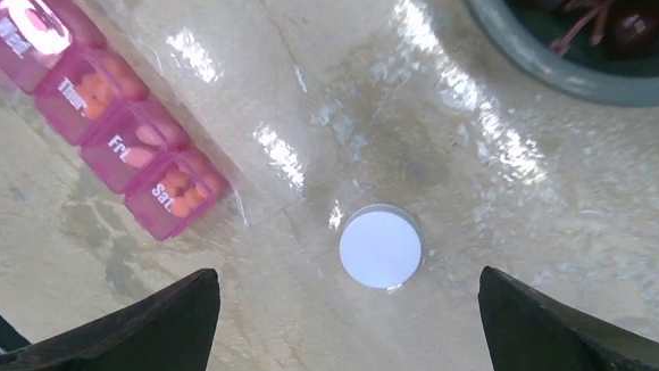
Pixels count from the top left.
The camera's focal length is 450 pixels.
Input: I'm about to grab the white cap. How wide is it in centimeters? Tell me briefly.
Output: Just about 3.9 cm.
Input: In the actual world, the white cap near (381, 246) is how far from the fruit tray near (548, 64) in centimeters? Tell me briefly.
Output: About 10.7 cm, straight-line.
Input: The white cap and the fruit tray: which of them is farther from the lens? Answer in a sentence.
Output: My answer is the white cap.
